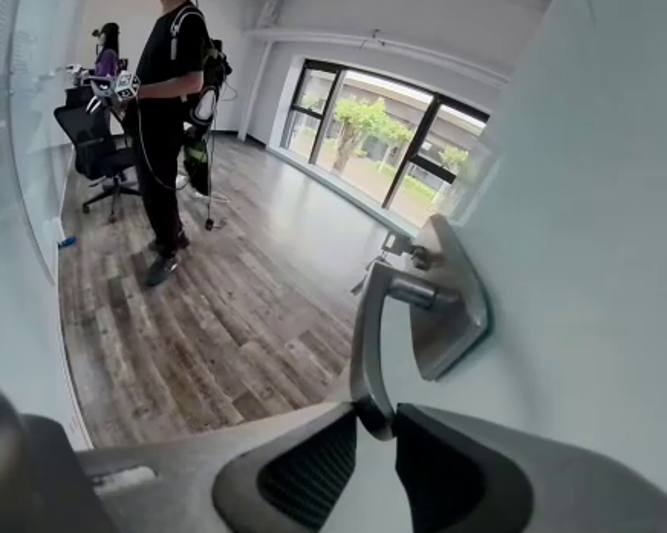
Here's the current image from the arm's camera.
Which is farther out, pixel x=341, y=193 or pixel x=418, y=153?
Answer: pixel x=341, y=193
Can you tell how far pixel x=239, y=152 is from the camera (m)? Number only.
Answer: 3.47
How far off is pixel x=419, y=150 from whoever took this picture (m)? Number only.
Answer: 2.59
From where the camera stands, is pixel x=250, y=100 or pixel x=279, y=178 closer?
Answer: pixel x=279, y=178
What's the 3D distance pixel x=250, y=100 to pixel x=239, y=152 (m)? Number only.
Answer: 1.16
